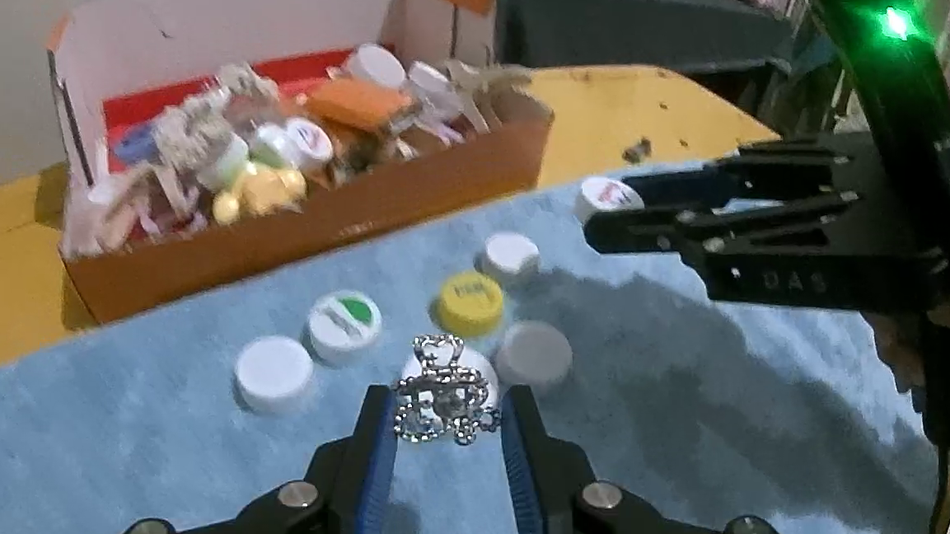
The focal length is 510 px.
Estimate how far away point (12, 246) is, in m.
0.237
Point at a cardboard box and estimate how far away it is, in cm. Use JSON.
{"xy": [430, 14], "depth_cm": 36.3}
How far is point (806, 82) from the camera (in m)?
1.609
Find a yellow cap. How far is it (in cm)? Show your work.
Pixel: (471, 300)
Endpoints: (437, 304), (503, 304)
Size in the image = 503 - 437 = 66 px
Physical size ≈ 2.9 cm
Distance = focal length * physical size / size in the image = 510 * 2.9 / 66 = 22.4 cm
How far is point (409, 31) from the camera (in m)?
0.400
